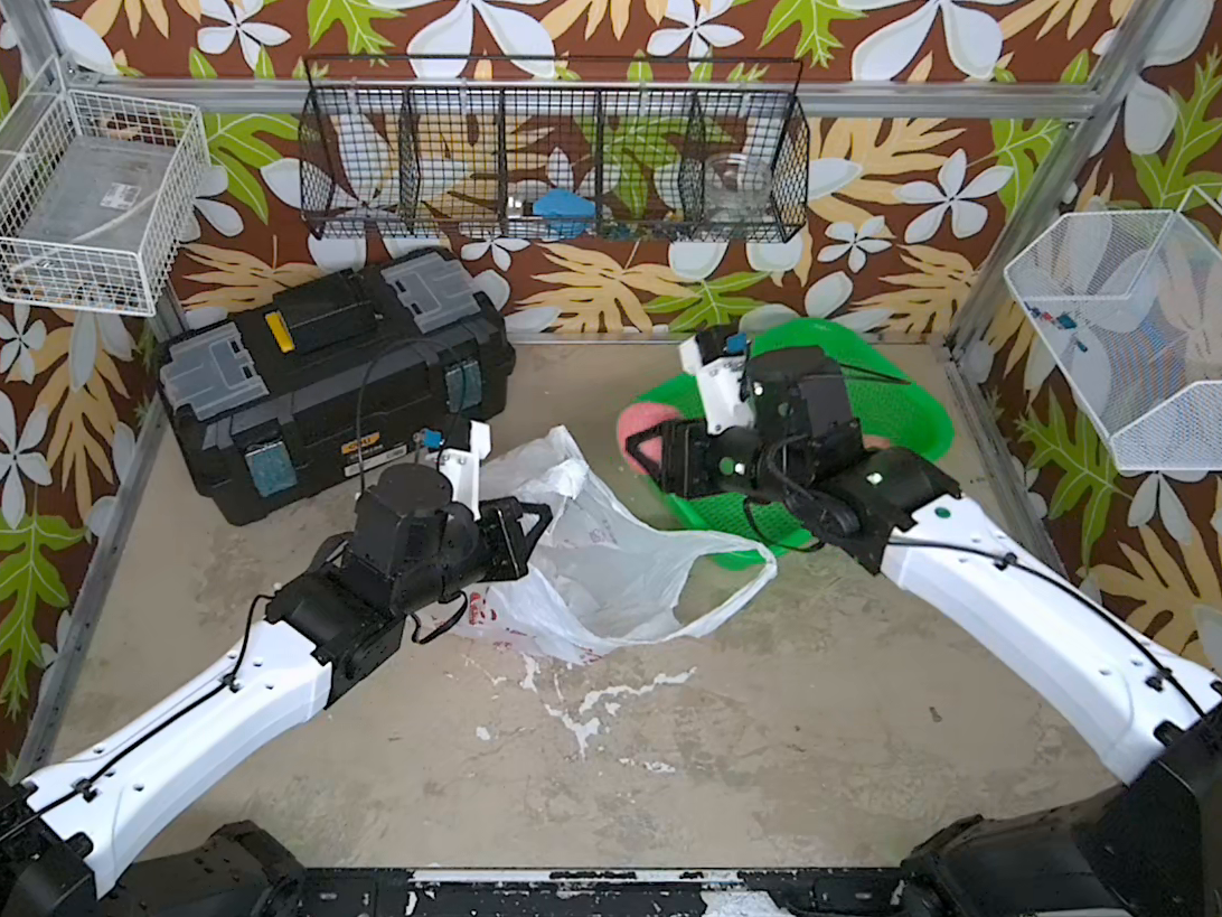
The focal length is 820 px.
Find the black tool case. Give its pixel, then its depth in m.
(271, 409), 0.920 m
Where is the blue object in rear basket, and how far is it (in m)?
(565, 212), 0.961 m
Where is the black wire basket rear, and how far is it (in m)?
(431, 148), 0.999 m
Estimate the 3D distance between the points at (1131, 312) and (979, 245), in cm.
26.8
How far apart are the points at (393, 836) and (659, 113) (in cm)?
83.0
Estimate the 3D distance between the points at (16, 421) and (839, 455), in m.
0.824
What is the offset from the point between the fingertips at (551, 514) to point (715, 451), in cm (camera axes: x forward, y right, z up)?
-8.4, 13.7, 6.3
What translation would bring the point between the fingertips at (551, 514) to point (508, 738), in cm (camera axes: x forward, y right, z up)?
8.8, -4.3, -24.7
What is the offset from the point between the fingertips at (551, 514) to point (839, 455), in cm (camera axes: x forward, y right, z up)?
-16.8, 21.0, 6.3
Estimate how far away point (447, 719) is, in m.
0.881
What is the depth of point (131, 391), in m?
1.126
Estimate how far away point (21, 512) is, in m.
0.888
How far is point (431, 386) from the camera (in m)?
0.998
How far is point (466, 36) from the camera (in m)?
0.912
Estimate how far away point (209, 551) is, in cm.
100.8
